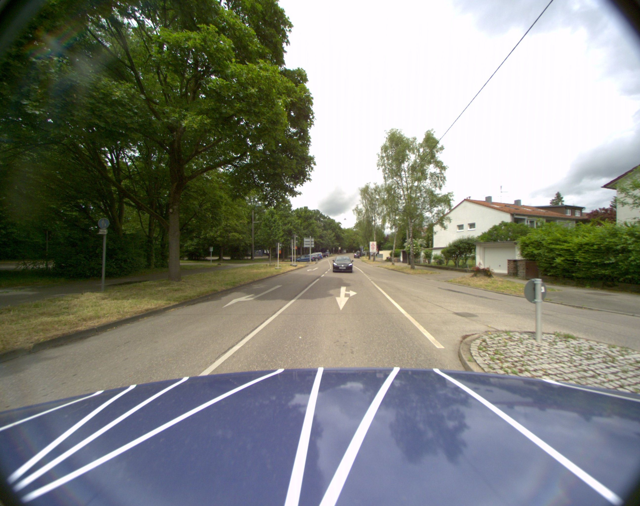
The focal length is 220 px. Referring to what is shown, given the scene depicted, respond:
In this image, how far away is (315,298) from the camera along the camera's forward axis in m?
8.84

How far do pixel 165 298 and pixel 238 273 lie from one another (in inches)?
391

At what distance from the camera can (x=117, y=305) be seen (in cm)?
694

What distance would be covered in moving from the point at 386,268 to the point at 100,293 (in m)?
24.5

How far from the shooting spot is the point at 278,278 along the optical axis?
16.2 meters

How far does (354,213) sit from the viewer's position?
48584 mm

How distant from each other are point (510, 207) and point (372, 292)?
34.3m

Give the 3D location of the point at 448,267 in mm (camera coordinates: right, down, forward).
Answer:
(12930, 1238, 22799)

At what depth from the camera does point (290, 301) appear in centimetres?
835

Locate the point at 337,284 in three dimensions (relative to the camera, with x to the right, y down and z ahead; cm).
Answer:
(89, 164, 1259)

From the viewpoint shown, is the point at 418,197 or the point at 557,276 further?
the point at 418,197

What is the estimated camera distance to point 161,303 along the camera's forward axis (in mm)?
7277

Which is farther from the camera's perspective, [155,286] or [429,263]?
[429,263]

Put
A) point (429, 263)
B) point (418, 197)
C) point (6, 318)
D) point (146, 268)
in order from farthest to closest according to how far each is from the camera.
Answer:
1. point (429, 263)
2. point (418, 197)
3. point (146, 268)
4. point (6, 318)

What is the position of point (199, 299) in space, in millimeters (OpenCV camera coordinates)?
(-4479, 1620, 8240)

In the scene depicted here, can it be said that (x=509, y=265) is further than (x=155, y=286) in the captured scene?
Yes

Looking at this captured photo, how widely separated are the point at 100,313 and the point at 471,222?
40.4 metres

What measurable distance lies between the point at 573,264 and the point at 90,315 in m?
19.1

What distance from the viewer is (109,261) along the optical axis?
13624 millimetres

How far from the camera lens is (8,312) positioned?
586 centimetres

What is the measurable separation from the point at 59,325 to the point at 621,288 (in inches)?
745

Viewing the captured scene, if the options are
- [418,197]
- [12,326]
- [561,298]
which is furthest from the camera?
[418,197]

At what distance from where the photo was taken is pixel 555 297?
28.7 ft
